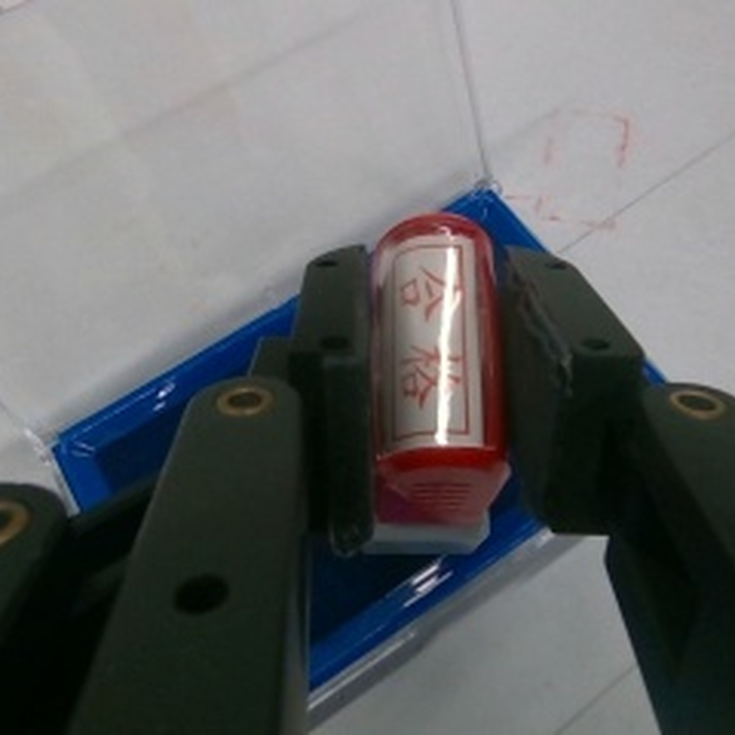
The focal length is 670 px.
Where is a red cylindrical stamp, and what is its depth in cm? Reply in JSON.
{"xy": [439, 427], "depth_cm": 9.9}
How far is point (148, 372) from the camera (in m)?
0.185
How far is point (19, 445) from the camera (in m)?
0.178
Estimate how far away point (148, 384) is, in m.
0.164
